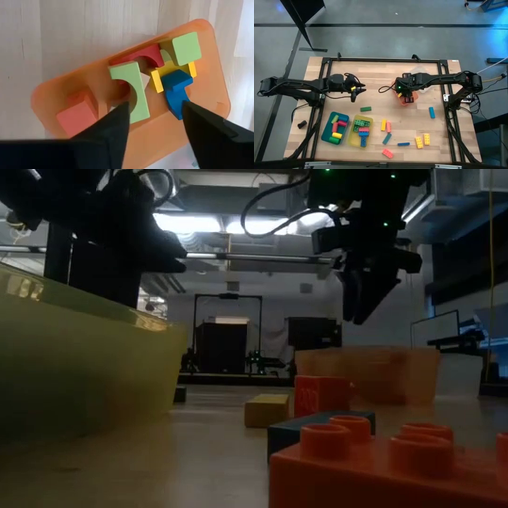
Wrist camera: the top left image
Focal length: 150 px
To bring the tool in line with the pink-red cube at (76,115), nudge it left.
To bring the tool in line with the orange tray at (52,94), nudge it left.
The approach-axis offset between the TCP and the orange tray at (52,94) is 8 centimeters.
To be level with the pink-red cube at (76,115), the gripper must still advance 3 centimeters.
